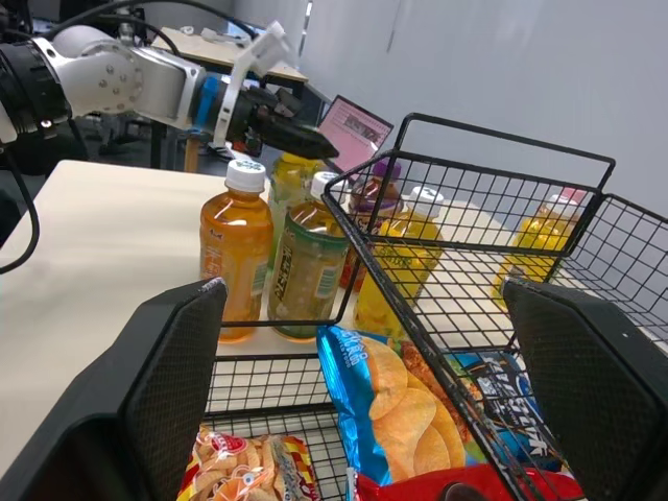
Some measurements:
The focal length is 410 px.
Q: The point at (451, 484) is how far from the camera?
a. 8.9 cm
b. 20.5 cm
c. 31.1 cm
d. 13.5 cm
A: b
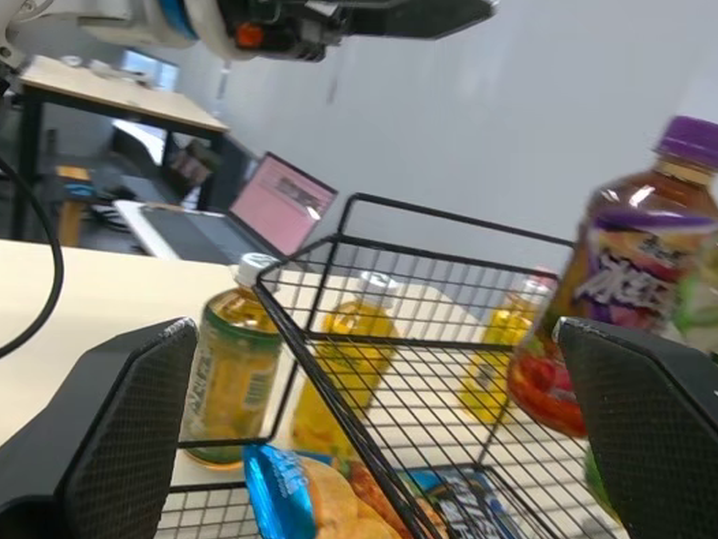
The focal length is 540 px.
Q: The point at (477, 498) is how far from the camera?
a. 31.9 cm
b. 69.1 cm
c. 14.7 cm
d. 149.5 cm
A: a
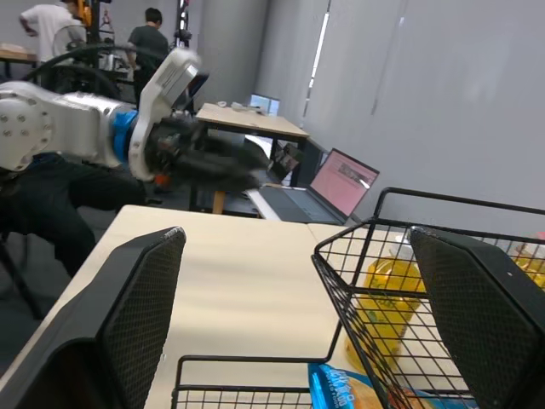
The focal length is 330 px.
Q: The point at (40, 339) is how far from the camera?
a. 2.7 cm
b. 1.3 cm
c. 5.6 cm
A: c
